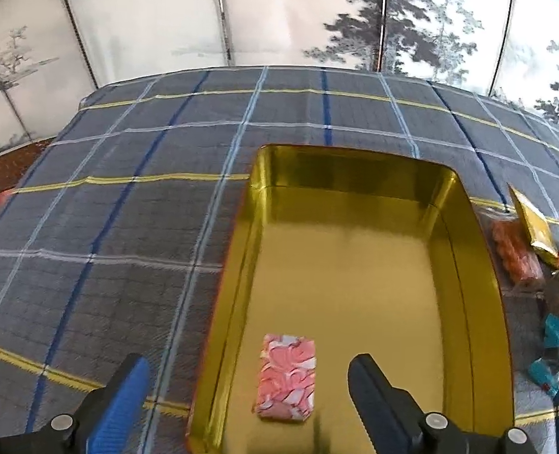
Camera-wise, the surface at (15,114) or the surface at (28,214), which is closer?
Of the two, the surface at (15,114) and the surface at (28,214), the one nearest the camera is the surface at (28,214).
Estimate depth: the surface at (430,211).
The surface at (430,211) appears at a camera distance of 273 mm.
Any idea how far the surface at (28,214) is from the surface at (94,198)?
Taking depth into account, the surface at (28,214) and the surface at (94,198) are 103 mm apart.
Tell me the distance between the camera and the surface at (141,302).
The camera's distance to the surface at (141,302) comes out to 214 mm.
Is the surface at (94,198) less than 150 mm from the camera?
no
